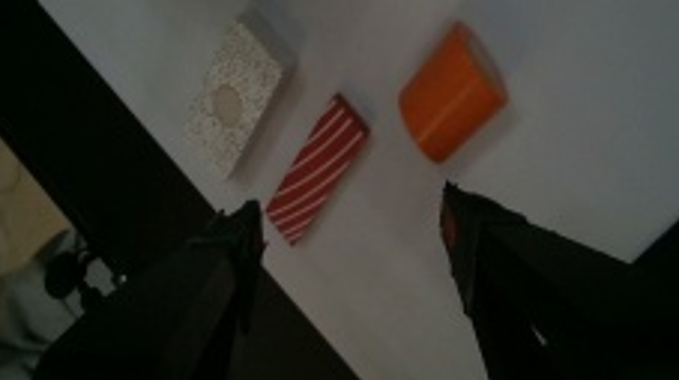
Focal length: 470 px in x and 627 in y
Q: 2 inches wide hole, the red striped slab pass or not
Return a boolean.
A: true
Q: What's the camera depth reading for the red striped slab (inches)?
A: 10.7 inches
